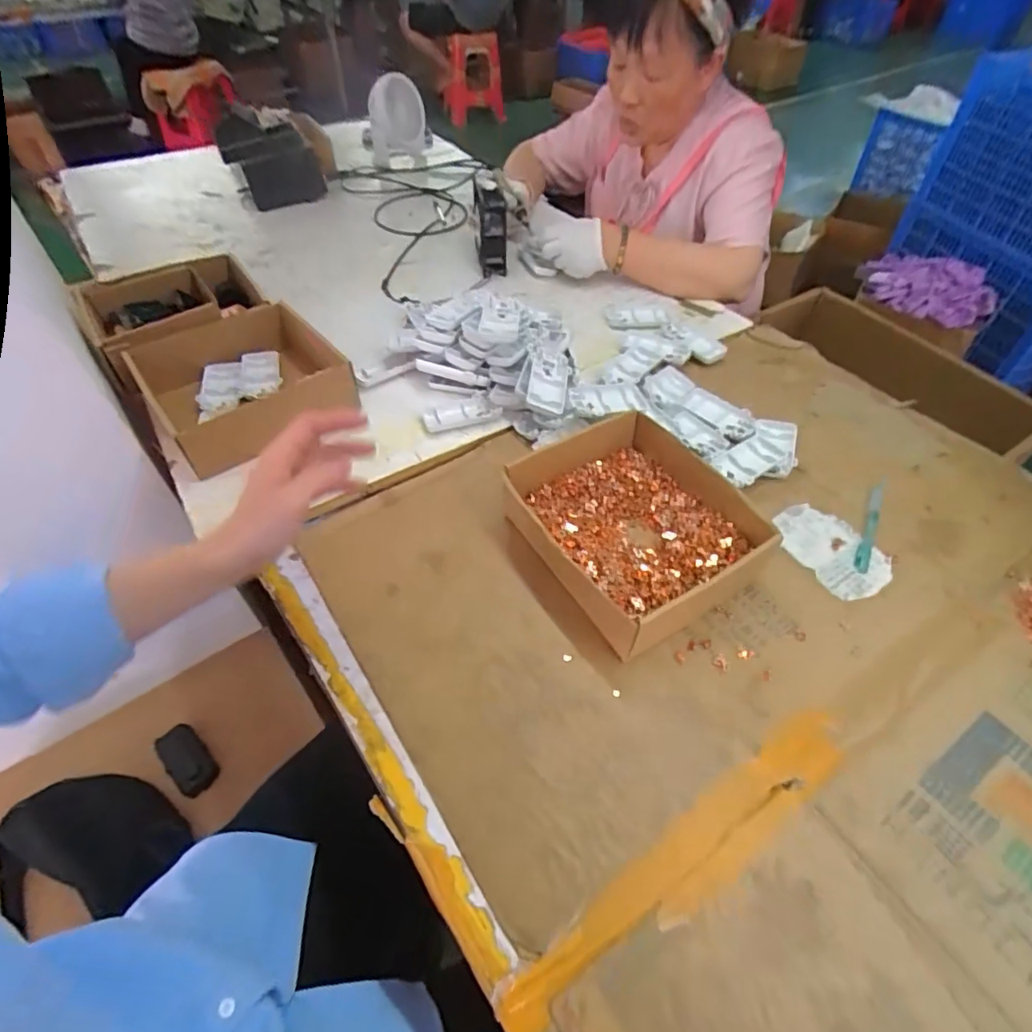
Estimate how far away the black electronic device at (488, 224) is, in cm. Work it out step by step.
Edges: (489, 176), (491, 275)
True span ≈ 15.9 cm
Span in pixels = √((491 - 489)² + (275 - 176)²) = 99 px
Focal length ≈ 570 px
Depth = focal length · true span / span in pixels = 570 · 15.9 / 99 = 91.5 cm
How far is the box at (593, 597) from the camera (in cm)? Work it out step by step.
Edges: (570, 436), (709, 610)
True span ≈ 22.3 cm
Span in pixels = √((709 - 570)² + (610 - 436)²) = 223 px
Depth = focal length · true span / span in pixels = 570 · 22.3 / 223 = 57.0 cm
